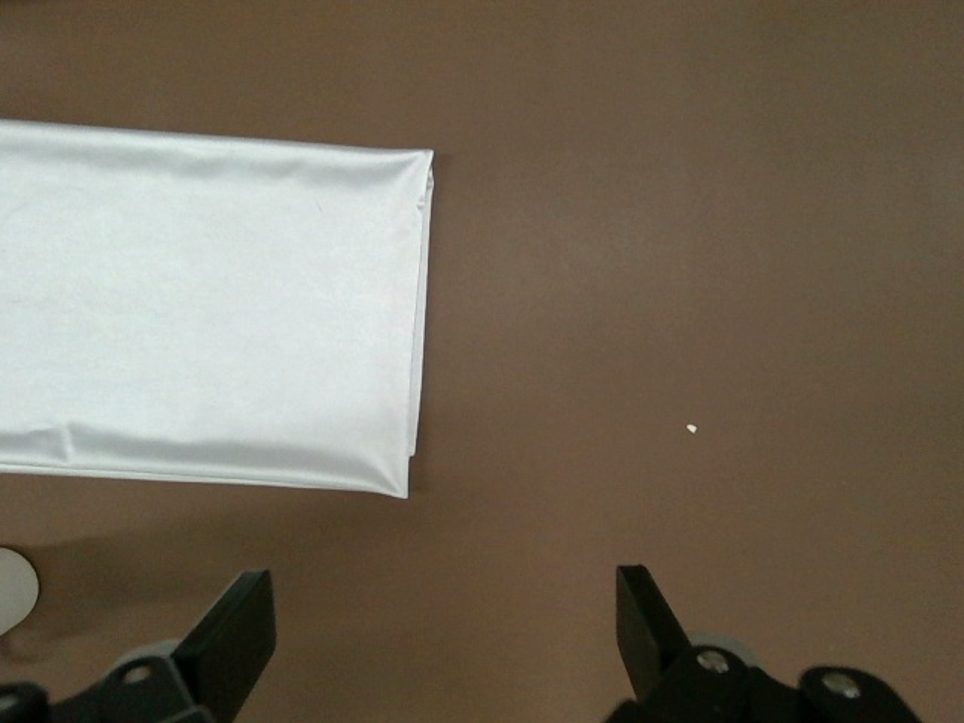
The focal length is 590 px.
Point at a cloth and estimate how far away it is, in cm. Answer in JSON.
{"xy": [213, 297], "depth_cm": 58.7}
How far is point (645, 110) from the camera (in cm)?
59.4
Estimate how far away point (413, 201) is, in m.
0.587
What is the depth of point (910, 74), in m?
0.599
